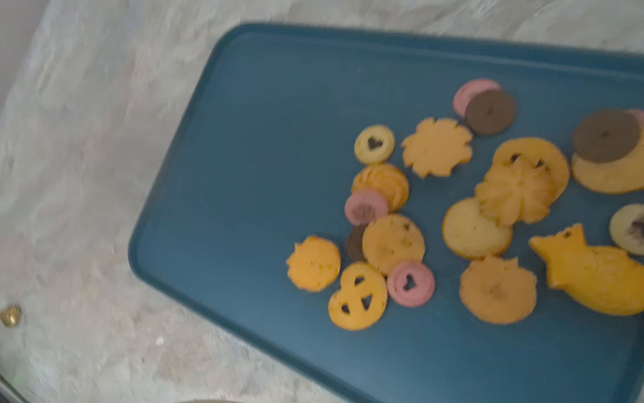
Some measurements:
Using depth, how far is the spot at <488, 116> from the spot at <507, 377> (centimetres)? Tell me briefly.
Estimated: 17.1 centimetres.
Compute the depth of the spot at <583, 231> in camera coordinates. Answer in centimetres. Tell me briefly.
Maybe 31.5 centimetres.
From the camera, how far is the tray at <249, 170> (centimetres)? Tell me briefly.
Approximately 38.1 centimetres.
